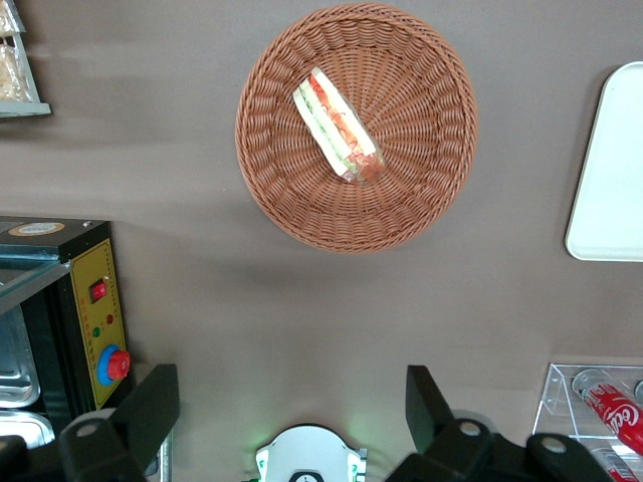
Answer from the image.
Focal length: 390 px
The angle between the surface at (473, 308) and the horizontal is 0 degrees.
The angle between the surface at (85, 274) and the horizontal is 87 degrees.
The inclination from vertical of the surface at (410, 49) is 24 degrees.
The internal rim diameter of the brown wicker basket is 10.8 inches.
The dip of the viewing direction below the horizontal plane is 71 degrees.
